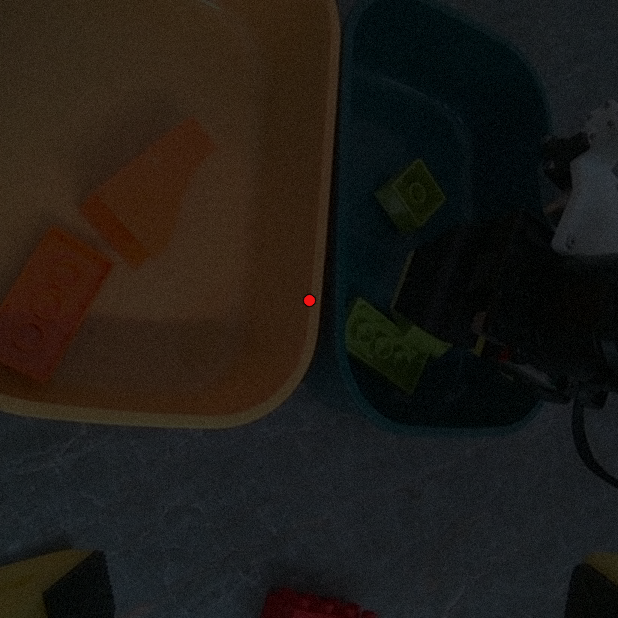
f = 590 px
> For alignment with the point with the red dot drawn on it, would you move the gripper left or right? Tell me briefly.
left
